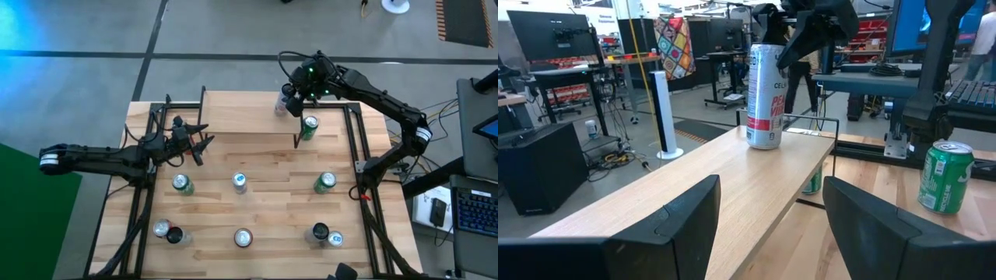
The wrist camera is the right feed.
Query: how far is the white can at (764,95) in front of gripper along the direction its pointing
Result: Approx. 26.4 centimetres.
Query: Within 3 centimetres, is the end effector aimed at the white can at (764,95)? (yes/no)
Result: Yes.
